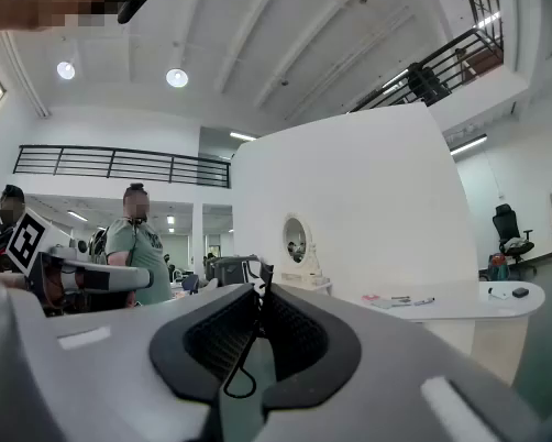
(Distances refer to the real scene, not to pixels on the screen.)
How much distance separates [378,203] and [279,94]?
528.3cm

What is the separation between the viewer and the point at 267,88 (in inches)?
168.25

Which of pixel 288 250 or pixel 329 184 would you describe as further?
pixel 288 250

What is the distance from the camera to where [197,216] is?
3.576 meters

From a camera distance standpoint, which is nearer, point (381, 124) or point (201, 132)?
point (381, 124)

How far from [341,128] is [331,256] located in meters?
1.316

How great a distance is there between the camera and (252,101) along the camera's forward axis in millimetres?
4916

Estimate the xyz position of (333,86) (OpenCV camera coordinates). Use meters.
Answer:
(1.963, -4.340, 4.324)

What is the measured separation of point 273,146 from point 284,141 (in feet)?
0.998

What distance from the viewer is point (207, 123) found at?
417.3 cm

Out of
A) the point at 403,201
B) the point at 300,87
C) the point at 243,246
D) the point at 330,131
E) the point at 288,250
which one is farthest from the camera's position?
the point at 300,87

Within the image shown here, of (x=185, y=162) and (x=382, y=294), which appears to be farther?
(x=185, y=162)

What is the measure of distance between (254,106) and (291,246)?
17.538 ft

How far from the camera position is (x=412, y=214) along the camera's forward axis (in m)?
1.023

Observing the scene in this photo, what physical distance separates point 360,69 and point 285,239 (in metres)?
5.612

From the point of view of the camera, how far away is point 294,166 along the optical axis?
2.113 m

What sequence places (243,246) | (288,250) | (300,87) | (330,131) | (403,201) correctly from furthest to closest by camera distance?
(300,87) > (243,246) > (288,250) > (330,131) > (403,201)

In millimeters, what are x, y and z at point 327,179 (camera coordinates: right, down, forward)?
(543, -429, 1686)

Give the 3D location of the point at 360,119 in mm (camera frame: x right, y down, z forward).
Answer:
(804, -936, 1314)

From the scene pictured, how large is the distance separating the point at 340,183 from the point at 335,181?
54mm

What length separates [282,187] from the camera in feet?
7.636

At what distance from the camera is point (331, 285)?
1620 mm

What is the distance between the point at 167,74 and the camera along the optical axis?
241.8 cm
